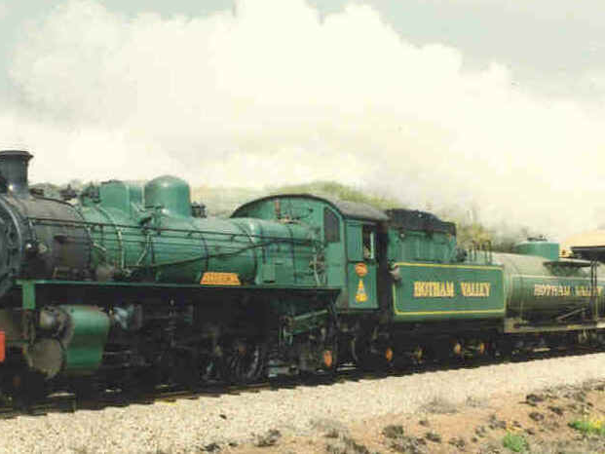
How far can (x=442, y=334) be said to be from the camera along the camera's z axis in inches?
813

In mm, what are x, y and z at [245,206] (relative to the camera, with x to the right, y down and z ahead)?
(-1098, -410, 19041)

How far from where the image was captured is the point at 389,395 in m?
15.1

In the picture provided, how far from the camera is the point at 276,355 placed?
16930mm

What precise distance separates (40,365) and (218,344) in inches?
145

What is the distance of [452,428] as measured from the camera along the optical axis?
12943 millimetres

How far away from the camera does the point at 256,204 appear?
19.0 metres

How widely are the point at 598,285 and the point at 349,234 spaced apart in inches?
458

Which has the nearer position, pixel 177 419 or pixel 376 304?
pixel 177 419

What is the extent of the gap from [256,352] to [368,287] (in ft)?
9.18

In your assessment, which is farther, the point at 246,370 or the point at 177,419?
the point at 246,370

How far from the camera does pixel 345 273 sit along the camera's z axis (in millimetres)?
17967

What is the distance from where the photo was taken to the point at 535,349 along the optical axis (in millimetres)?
26169

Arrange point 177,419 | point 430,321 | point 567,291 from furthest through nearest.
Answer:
1. point 567,291
2. point 430,321
3. point 177,419

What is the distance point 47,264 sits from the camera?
44.6 feet

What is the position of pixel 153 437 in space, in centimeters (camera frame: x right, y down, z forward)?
(-167, 237, 1103)

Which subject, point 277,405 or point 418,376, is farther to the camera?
point 418,376

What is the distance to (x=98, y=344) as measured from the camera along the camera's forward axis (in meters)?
13.3

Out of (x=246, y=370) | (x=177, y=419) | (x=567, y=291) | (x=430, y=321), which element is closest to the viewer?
(x=177, y=419)

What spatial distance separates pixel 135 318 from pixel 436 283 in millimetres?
7828

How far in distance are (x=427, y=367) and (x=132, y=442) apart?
10.6 meters

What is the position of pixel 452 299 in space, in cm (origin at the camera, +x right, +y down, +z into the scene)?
(320, 155, 2039)

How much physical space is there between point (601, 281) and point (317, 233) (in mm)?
12261
